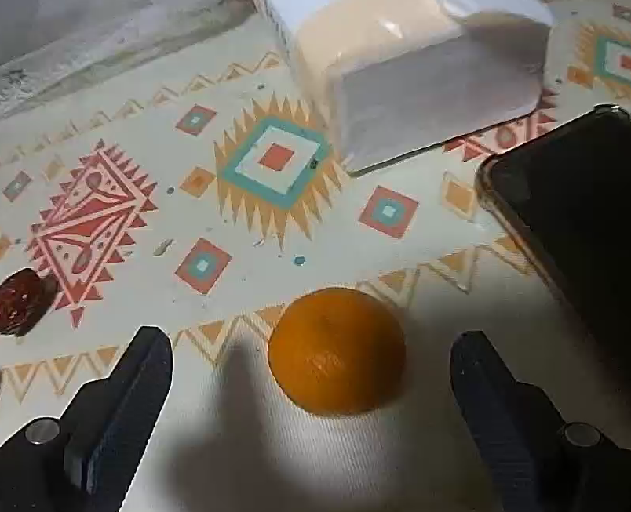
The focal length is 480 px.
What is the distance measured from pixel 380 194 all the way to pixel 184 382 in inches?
3.78

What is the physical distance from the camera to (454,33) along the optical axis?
13.9 centimetres

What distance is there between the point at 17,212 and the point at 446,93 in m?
0.214

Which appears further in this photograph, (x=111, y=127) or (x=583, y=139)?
(x=111, y=127)

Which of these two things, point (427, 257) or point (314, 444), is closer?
point (314, 444)

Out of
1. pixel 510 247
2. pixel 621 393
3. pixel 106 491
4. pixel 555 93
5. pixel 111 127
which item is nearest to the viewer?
pixel 106 491

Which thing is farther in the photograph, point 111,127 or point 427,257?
point 111,127

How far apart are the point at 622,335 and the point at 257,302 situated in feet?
0.380

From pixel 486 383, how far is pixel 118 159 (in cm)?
19.9

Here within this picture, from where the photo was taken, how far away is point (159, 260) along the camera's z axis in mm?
180

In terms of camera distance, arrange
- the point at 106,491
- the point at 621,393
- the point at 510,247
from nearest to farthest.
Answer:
the point at 106,491, the point at 621,393, the point at 510,247

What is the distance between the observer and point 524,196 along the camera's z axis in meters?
0.148

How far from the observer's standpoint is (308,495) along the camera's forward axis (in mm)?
123

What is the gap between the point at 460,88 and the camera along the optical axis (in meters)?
0.159

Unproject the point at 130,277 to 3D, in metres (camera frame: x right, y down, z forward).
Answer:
(-0.072, 0.010, 0.178)

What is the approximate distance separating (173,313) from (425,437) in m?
0.095

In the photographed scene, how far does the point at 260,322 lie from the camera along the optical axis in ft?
0.515

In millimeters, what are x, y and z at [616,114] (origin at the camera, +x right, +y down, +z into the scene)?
(119, -53, 157)

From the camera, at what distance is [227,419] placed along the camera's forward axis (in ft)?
0.460

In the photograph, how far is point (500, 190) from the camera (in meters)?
0.152

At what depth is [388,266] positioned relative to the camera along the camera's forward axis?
0.521ft

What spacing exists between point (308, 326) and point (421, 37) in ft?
0.315

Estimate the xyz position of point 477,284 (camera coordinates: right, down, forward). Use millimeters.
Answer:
(52, 10, 148)
